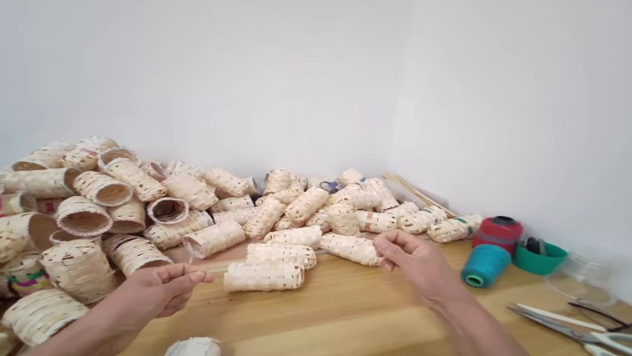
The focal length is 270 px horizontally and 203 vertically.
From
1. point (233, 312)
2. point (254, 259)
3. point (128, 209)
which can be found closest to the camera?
point (233, 312)

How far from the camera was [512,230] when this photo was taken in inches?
18.84

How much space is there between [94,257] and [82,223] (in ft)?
0.452

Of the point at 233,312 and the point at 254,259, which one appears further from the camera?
the point at 254,259

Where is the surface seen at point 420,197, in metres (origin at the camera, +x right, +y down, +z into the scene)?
(0.277, 0.069, 0.723)

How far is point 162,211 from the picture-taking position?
0.562m

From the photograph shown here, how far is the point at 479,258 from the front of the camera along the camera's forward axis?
43.3 cm

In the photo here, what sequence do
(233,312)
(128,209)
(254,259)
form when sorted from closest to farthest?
(233,312), (254,259), (128,209)

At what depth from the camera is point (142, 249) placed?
409 mm

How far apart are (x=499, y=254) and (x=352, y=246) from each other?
0.774ft

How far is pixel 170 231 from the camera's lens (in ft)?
1.621

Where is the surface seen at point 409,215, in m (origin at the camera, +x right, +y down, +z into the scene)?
(0.204, 0.112, 0.592)

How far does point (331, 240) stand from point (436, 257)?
0.216 m

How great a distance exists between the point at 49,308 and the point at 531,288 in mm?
658

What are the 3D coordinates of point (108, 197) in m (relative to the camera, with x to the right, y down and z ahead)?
(-0.380, 0.047, 0.474)

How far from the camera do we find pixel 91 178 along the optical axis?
44.9 centimetres

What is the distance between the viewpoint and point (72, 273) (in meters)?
0.335

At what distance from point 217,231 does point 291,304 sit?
22.3 cm

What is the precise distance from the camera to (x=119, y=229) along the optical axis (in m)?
0.482

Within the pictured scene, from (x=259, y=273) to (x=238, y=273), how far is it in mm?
30

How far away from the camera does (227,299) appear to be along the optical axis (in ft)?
1.219
